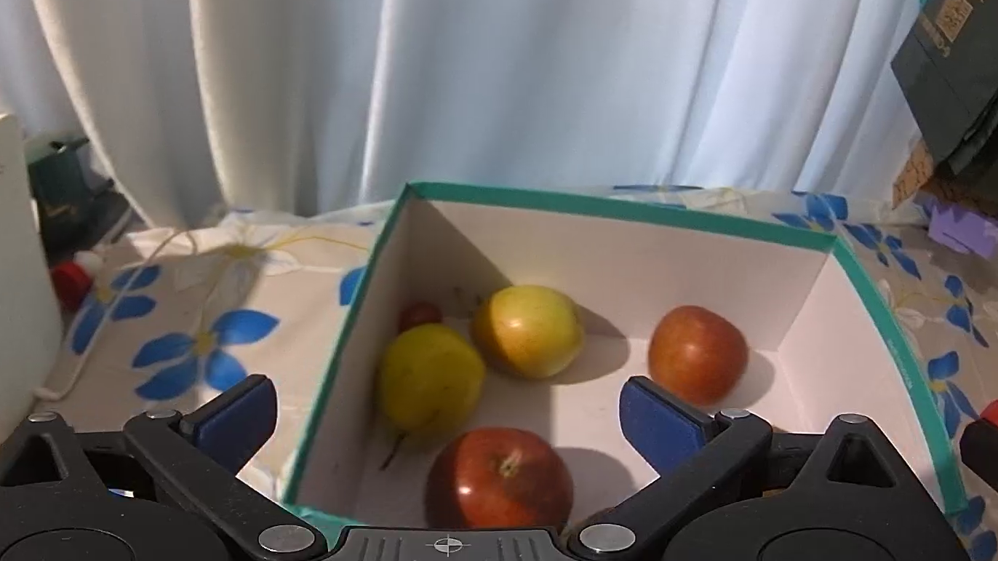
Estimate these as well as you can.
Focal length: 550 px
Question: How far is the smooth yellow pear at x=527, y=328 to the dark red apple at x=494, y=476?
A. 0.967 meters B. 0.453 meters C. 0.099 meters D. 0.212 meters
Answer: C.

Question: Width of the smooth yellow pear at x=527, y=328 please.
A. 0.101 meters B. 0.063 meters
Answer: B.

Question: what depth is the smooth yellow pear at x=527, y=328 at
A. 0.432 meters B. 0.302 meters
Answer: B.

